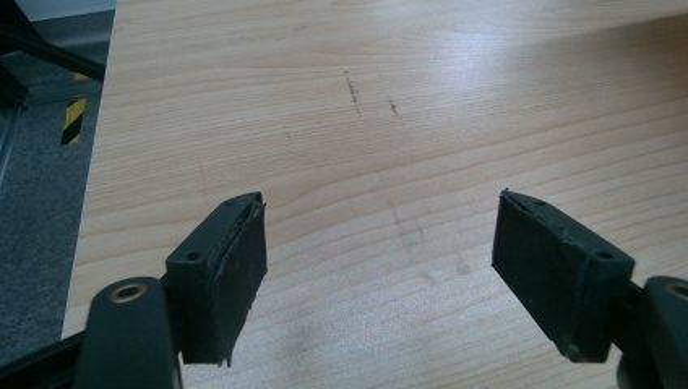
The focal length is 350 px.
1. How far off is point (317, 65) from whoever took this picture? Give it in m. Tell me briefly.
About 0.259m from the camera.
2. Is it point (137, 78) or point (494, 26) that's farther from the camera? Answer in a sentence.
It's point (494, 26).
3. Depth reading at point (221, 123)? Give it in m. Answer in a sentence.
The depth is 0.222m.
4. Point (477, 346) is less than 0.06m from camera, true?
No
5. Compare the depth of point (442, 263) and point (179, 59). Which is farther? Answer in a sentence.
I'd go with point (179, 59).
